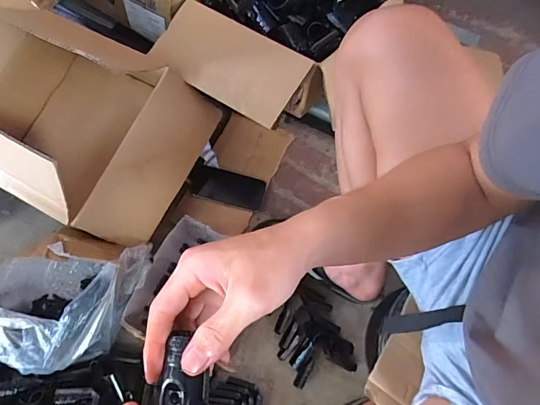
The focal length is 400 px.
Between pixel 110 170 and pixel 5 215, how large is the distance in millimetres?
295

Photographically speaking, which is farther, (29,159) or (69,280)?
(69,280)

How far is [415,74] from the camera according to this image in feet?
1.524

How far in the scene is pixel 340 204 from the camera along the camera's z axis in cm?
33.9

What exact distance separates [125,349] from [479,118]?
2.067 feet

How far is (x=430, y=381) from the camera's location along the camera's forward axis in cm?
51.8

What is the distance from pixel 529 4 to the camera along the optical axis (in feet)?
3.704

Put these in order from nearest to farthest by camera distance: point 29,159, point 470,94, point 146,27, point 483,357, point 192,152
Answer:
point 483,357 < point 470,94 < point 29,159 < point 192,152 < point 146,27

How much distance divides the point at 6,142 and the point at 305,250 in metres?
0.485

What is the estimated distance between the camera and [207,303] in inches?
12.76

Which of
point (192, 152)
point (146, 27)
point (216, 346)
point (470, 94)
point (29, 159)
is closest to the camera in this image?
point (216, 346)

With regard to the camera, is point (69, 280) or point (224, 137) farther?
point (224, 137)

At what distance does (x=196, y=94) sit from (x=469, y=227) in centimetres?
48.5

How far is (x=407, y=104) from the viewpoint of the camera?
47.3 cm

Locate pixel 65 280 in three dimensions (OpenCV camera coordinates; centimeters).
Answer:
(-36.8, 13.9, 69.1)

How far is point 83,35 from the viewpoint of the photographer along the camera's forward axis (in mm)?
694

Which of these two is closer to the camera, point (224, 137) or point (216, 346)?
point (216, 346)

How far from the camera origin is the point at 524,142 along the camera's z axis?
0.331 m

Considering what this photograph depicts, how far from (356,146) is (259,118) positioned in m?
0.189

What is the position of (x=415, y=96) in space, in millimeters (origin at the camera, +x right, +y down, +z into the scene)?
(161, -118, 469)

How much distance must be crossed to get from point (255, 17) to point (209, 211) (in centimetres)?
35.9

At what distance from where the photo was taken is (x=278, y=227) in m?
0.319

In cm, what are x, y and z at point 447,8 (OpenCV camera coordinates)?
(43.3, -48.1, 104.3)
